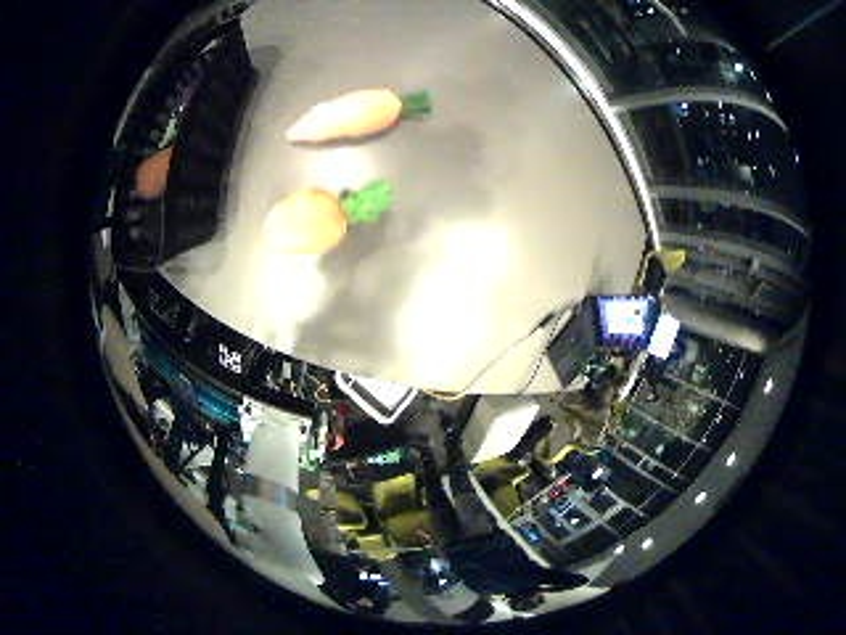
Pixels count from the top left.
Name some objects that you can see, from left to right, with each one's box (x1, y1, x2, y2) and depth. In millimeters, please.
1. round orange vegetable: [264, 188, 349, 254]; 192 mm
2. round orange vegetable: [286, 87, 431, 143]; 206 mm
3. computer monitor: [336, 373, 418, 423]; 916 mm
4. computer monitor: [547, 299, 600, 389]; 602 mm

